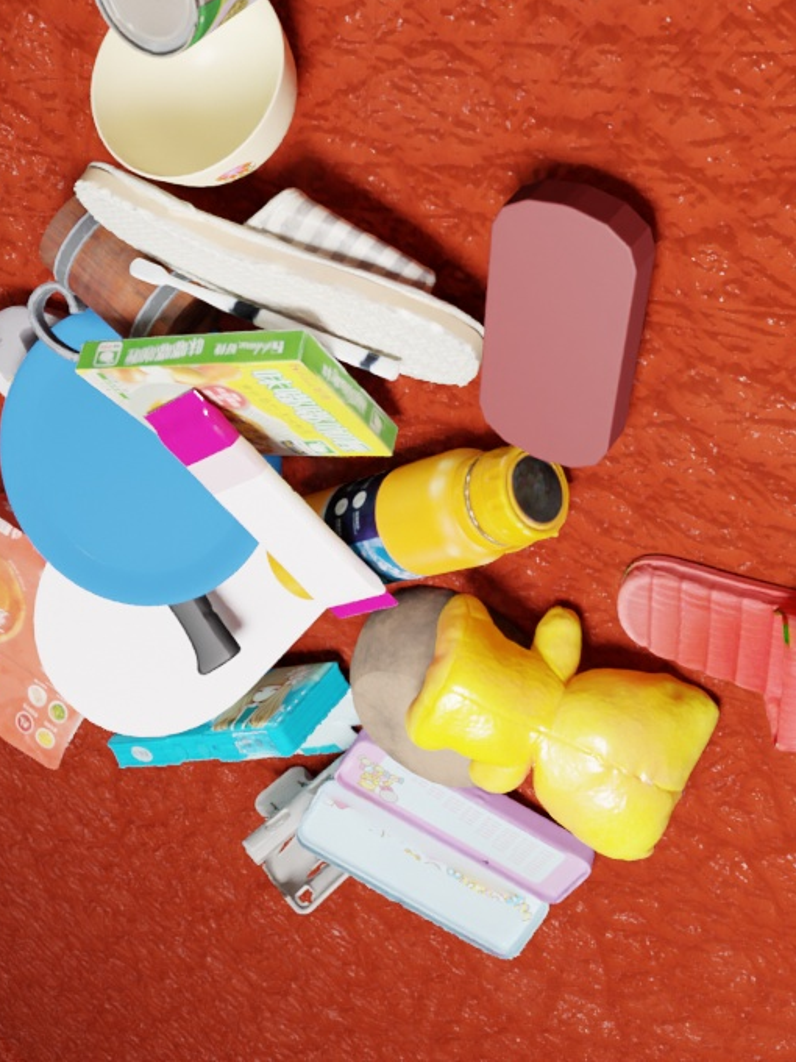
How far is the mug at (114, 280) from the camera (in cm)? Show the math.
Edge pixels: (61, 205), (219, 330)
Physical span across the line of sight ≈ 13.6 cm
Span in the image = √((219 - 61)² + (330 - 205)²) = 201 px
Focal length ≈ 1430 px
Distance from the camera = focal length × physical span / span in the image = 1430 × 13.6 / 201 = 96.8 cm
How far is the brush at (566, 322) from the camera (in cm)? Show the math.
Edge pixels: (581, 183), (546, 461)
Physical span across the line of sight ≈ 15.4 cm
Span in the image = √((581 - 546)² + (461 - 183)²) = 280 px
Distance from the camera = focal length × physical span / span in the image = 1430 × 15.4 / 280 = 78.7 cm
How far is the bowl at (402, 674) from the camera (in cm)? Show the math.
Edge pixels: (417, 586), (428, 780)
Physical span across the line of sight ≈ 14.4 cm
Span in the image = √((428 - 417)² + (780 - 586)²) = 194 px
Distance from the camera = focal length × physical span / span in the image = 1430 × 14.4 / 194 = 106.1 cm
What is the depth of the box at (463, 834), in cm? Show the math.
Edge pixels: (339, 759), (572, 891)
Physical span across the line of sight ≈ 21.8 cm
Span in the image = √((572 - 339)² + (891 - 759)²) = 268 px
Distance from the camera = focal length × physical span / span in the image = 1430 × 21.8 / 268 = 116.3 cm
